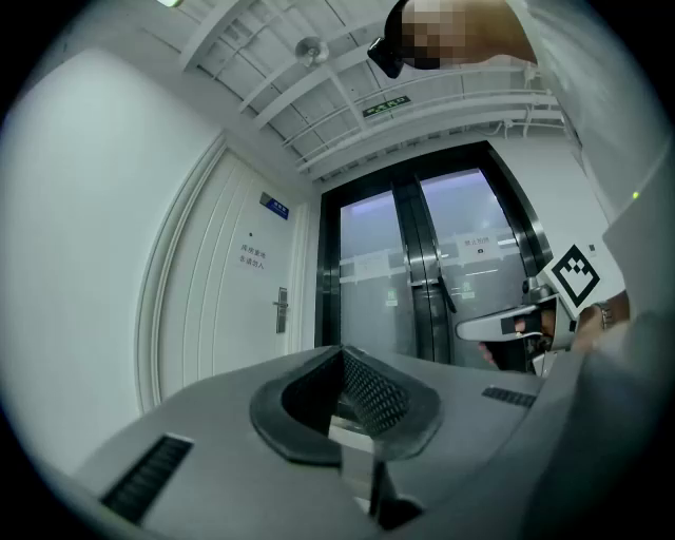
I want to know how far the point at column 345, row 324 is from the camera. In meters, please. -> Approx. 1.38 meters
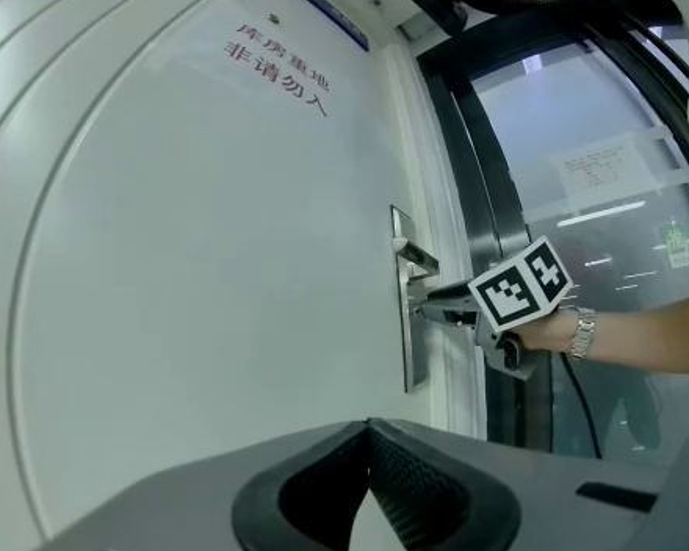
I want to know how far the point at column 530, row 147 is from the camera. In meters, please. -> Approx. 0.70 meters
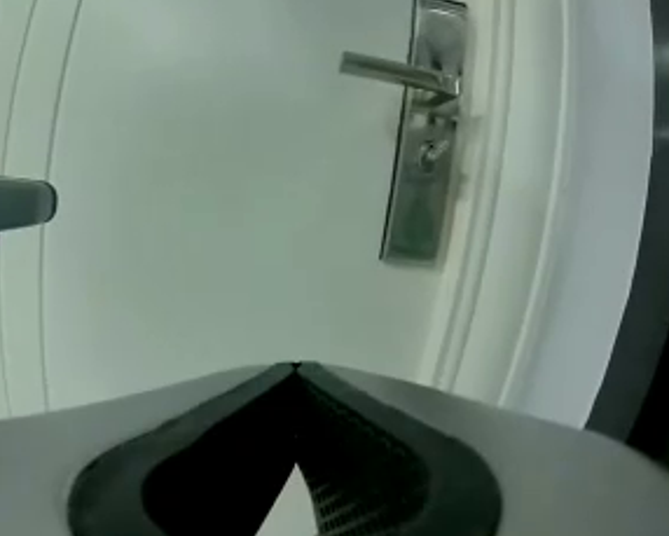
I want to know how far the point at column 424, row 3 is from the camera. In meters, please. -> Approx. 0.35 meters
